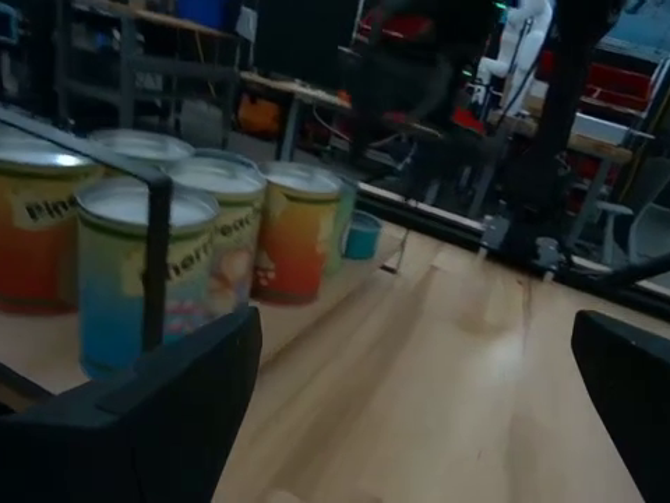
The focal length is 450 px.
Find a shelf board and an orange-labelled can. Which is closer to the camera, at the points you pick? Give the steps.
Shelf board: at (21, 348), depth ≈ 25.5 cm
Orange-labelled can: at (303, 186), depth ≈ 34.1 cm
Compare the depths: 25.5 < 34.1
Answer: shelf board
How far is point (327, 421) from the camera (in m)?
0.309
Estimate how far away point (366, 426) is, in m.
0.315
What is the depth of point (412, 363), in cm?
40.8
